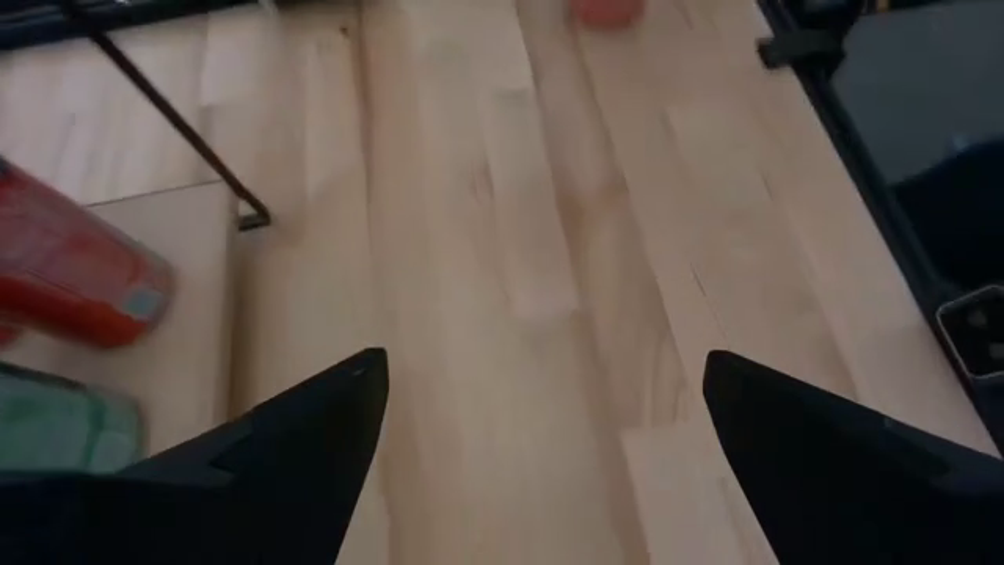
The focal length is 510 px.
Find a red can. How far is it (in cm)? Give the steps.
Position in the image: (85, 281)
Edges: (27, 325), (94, 215)
Size in pixels = sqrt((94 - 27)**2 + (325 - 215)**2) = 129 px
Actual size ~ 5.9 cm
Distance from the camera = focal length * actual size / size in pixels = 510 * 5.9 / 129 = 23.3 cm
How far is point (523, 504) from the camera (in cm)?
28.0
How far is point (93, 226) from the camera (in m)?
0.253
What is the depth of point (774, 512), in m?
0.085
